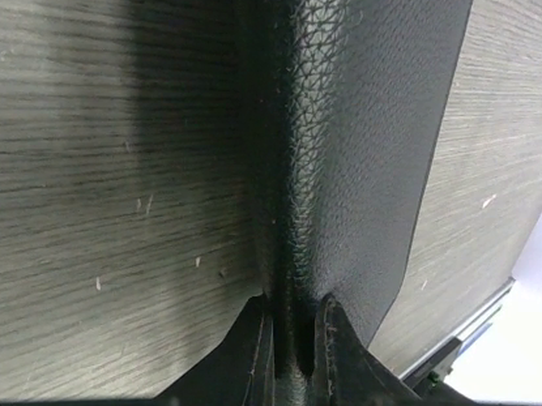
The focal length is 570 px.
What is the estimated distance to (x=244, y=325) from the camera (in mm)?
117

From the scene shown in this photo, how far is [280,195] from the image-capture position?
121 millimetres

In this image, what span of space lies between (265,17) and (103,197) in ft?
0.179

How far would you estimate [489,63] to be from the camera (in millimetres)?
281

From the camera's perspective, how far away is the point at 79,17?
0.346 feet

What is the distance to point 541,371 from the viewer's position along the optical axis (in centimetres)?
72.6

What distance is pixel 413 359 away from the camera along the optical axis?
467 mm

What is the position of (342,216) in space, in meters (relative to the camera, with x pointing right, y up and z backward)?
(0.018, -0.003, -0.143)

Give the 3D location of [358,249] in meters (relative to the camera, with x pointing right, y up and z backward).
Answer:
(0.025, -0.013, -0.159)

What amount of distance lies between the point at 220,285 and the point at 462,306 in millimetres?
416

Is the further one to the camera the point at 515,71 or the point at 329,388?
the point at 515,71

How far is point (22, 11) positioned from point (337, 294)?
10.2 cm

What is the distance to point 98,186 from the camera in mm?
125

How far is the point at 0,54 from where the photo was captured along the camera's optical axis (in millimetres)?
98

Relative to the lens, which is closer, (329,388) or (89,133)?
(329,388)

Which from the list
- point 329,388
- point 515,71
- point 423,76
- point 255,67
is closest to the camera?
point 329,388

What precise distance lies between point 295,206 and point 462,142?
0.212 m

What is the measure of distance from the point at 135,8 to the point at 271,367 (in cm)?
7.5

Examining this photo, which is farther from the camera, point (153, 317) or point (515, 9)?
point (515, 9)

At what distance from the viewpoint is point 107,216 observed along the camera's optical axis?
0.131m

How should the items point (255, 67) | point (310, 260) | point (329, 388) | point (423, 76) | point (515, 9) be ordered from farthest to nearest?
1. point (515, 9)
2. point (423, 76)
3. point (310, 260)
4. point (255, 67)
5. point (329, 388)

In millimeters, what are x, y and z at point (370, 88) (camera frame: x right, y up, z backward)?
(23, 26, -131)

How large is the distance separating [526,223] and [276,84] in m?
0.569
